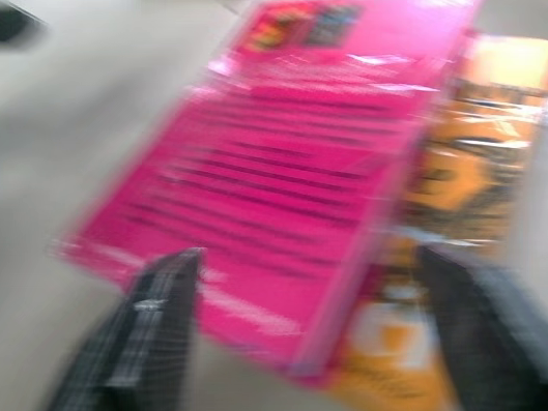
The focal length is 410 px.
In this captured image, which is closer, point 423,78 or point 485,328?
point 485,328

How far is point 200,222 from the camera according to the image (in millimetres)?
186

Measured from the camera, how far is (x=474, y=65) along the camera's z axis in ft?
0.73

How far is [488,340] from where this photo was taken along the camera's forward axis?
69 millimetres

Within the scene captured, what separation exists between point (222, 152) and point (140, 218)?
0.174 feet

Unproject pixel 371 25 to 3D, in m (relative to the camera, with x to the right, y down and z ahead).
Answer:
(0.055, -0.102, 0.234)

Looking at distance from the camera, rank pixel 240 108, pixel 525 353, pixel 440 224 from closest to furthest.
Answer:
pixel 525 353
pixel 440 224
pixel 240 108

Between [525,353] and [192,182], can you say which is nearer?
[525,353]

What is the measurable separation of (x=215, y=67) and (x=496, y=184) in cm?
18.0

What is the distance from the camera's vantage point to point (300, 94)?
0.22 metres

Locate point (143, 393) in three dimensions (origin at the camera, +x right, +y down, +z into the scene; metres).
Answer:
(-0.020, 0.028, 0.060)

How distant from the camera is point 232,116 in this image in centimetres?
22.9

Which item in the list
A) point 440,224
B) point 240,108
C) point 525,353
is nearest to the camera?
point 525,353

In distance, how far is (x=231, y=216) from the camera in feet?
0.59

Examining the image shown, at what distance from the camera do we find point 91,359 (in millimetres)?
62

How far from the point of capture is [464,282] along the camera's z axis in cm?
7.7

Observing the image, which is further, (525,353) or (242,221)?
(242,221)

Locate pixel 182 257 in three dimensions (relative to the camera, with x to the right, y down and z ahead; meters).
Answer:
(-0.020, 0.012, 0.091)

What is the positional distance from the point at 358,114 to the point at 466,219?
0.07 meters

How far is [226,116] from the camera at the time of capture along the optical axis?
0.23 metres

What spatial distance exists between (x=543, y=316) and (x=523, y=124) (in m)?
0.15

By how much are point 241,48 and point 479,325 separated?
0.785 ft

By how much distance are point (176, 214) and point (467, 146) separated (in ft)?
0.46
